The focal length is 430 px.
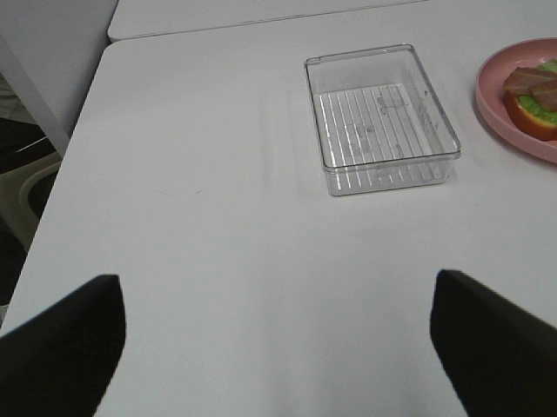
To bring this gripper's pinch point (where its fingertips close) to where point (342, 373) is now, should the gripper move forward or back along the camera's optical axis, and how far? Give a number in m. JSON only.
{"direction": "forward", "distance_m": 0.215}

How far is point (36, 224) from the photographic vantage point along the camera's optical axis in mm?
994

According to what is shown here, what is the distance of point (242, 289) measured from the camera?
39.2cm

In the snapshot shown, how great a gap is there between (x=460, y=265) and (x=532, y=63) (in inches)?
12.19

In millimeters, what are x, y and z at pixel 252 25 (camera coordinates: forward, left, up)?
(688, 38, 262)

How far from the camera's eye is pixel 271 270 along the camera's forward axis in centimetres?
40.1

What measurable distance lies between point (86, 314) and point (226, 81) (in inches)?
21.02

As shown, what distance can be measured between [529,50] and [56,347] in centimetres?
60.8

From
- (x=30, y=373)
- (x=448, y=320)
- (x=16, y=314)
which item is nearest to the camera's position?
(x=30, y=373)

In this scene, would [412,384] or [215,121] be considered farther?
[215,121]

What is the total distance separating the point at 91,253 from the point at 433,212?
34.4 centimetres

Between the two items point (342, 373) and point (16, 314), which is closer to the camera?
point (342, 373)

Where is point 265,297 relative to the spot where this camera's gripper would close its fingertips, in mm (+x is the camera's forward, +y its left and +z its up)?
(263, 10, -65)

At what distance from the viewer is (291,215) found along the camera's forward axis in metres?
0.441

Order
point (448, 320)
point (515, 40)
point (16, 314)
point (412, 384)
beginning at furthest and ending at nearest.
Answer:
point (515, 40) → point (16, 314) → point (412, 384) → point (448, 320)

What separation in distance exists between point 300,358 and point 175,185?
0.781 ft

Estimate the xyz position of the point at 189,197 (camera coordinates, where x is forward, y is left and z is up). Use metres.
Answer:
(0.470, 0.096, -0.009)

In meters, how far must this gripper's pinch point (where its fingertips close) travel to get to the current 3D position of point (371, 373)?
0.250

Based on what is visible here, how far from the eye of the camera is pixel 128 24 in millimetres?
727

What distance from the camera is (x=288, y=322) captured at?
1.204ft

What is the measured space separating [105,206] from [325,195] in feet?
0.789

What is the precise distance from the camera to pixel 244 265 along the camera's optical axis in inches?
16.05

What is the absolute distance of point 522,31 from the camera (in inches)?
23.58

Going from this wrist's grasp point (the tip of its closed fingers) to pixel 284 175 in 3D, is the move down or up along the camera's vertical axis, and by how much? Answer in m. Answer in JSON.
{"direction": "up", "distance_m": 0.047}

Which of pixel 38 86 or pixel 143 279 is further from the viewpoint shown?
pixel 38 86

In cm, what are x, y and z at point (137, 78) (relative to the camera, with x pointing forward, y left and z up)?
(62.6, 20.1, 16.1)

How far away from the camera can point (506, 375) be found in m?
0.088
